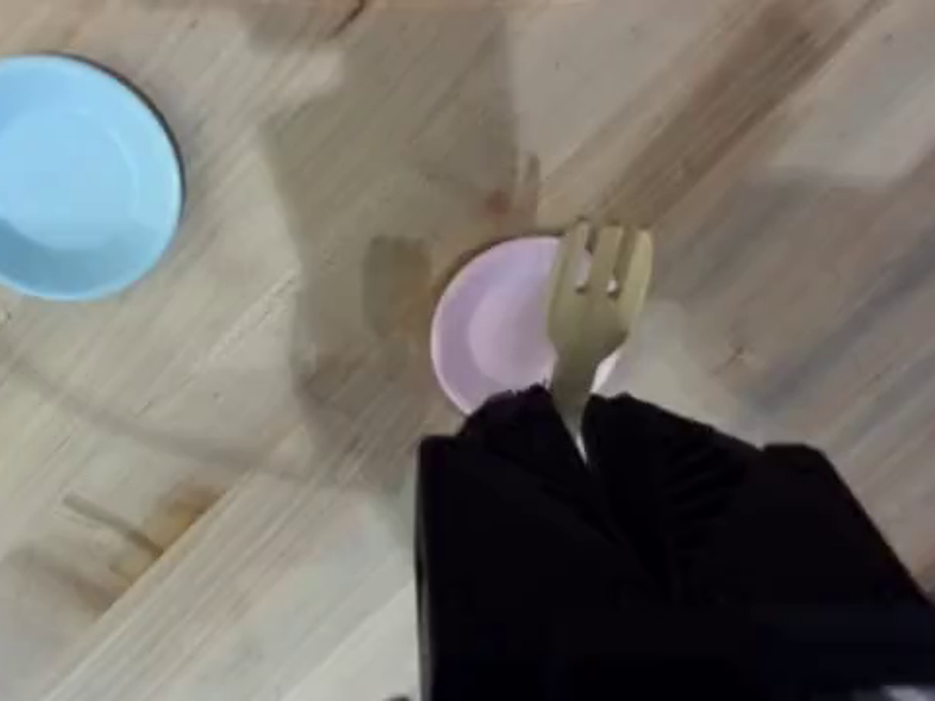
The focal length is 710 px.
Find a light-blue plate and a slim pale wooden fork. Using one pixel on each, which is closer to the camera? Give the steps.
Light-blue plate: pixel (51, 158), depth ≈ 23.6 cm
Slim pale wooden fork: pixel (593, 310), depth ≈ 19.2 cm
Comparison: 19.2 < 23.6
Closer: slim pale wooden fork
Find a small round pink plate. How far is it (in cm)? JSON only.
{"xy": [493, 353], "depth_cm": 28.5}
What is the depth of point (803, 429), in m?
0.330
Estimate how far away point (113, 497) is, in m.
0.284
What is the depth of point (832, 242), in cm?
30.0
